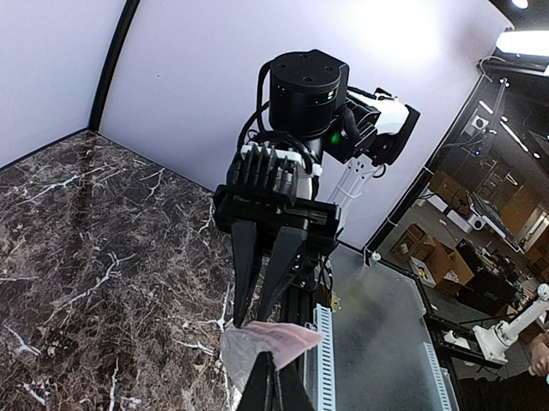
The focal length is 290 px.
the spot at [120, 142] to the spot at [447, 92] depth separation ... 7.5 inches.
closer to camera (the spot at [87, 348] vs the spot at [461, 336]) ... The spot at [87, 348].
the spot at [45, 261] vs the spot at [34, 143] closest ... The spot at [45, 261].
